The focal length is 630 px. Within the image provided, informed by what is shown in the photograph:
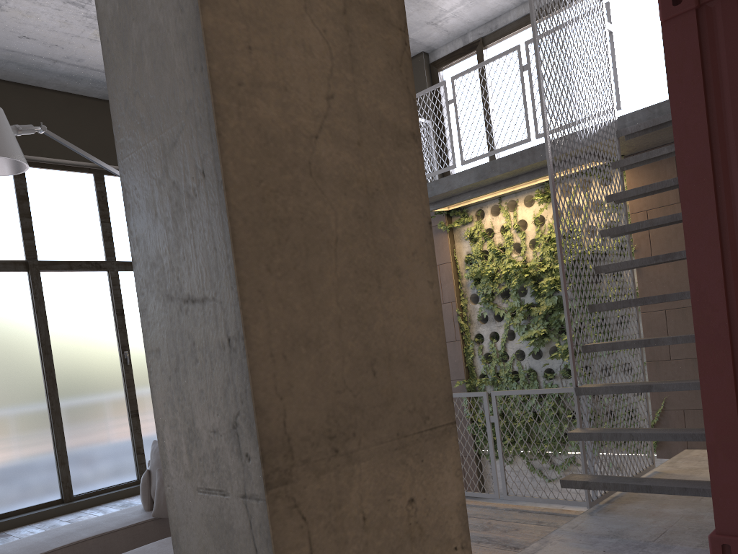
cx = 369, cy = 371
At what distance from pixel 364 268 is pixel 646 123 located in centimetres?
504

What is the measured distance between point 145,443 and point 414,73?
6.01 metres

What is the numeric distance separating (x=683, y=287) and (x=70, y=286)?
7.03 m

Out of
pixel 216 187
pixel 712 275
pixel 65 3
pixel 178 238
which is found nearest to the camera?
pixel 216 187

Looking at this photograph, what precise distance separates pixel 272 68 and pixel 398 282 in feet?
1.48

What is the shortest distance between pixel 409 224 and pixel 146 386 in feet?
25.9

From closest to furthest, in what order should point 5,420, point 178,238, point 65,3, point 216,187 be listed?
point 216,187 < point 178,238 < point 65,3 < point 5,420

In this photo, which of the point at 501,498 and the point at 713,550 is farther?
the point at 501,498

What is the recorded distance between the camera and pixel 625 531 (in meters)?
4.16

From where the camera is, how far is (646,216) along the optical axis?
6.30m

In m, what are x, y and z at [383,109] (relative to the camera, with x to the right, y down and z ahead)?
(0.03, -0.53, 1.28)

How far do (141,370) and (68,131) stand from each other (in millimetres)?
3107

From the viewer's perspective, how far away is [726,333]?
3185 millimetres

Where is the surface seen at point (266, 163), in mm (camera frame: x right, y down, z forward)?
(-171, -348, 1055)

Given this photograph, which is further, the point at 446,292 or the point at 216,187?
the point at 446,292

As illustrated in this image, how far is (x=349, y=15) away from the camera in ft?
4.01

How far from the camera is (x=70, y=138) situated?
25.7ft

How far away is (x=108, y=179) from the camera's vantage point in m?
8.36

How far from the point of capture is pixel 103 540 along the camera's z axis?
4.48 metres

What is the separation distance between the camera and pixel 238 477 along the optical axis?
1.06m

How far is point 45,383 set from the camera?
7.61m

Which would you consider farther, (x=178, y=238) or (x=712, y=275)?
(x=712, y=275)

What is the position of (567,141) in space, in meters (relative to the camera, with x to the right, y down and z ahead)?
(1.50, -1.75, 4.79)
